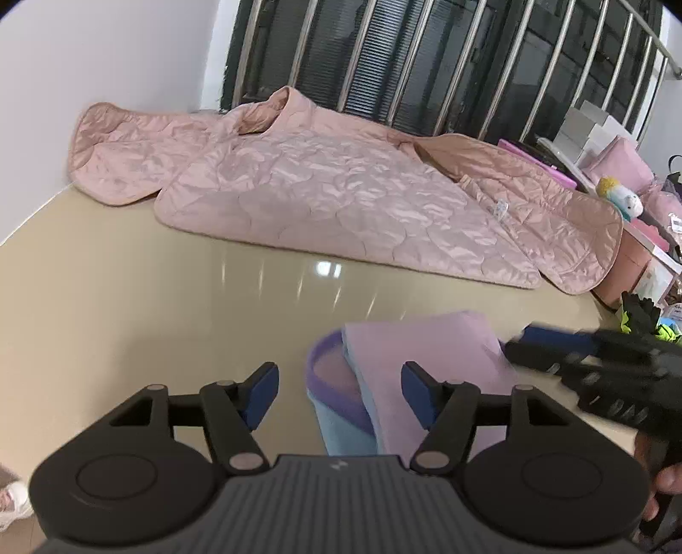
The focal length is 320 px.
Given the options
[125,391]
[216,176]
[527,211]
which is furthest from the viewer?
[527,211]

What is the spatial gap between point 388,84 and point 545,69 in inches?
19.46

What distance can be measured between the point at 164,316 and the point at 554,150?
947 millimetres

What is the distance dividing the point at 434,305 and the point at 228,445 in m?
0.264

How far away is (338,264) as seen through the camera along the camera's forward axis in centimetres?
31.0

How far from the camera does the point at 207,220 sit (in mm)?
300

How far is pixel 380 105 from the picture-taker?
2.421 feet

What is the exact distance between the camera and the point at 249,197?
34.5 cm

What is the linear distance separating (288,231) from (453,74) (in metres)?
0.697

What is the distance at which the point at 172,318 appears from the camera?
210 mm

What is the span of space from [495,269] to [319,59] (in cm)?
66.6

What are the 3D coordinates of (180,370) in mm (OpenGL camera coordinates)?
(-103, -52, -182)

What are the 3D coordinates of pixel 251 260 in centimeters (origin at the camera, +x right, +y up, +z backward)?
(-8.1, 2.8, -28.3)

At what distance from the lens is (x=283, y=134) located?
593 millimetres

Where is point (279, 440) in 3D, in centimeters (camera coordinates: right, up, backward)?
(-3.5, -8.6, -16.7)

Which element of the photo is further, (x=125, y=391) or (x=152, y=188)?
(x=152, y=188)

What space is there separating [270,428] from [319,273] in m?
0.156

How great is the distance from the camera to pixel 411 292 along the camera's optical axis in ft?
1.002

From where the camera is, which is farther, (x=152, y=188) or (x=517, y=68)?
(x=517, y=68)

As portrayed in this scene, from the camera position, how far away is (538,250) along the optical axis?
1.588 ft

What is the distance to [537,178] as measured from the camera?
0.572 meters

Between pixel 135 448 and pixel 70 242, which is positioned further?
pixel 70 242

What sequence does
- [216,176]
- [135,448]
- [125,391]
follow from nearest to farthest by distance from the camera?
1. [135,448]
2. [125,391]
3. [216,176]
